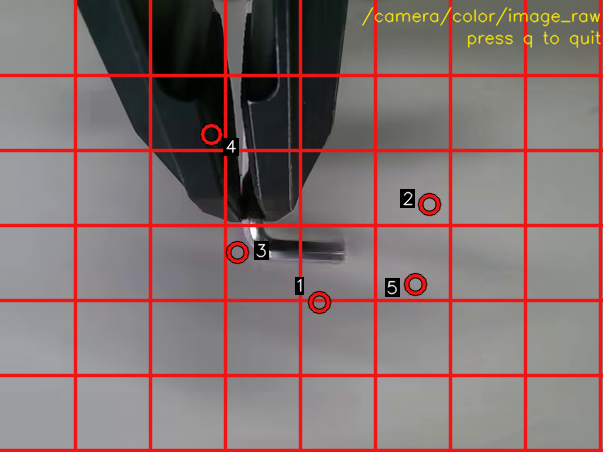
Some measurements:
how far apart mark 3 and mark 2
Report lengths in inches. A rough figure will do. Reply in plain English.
Roughly 2 in in a straight line.
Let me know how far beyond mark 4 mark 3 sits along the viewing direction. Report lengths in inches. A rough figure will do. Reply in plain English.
Around 2 in, I think.
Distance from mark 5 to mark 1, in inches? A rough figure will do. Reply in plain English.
~1 in
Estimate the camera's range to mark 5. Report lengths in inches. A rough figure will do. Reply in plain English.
4 in.
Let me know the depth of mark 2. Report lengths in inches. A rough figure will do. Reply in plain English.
It's roughly 4 in from the lens.
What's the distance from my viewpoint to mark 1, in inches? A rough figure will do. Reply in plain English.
4 in or so.
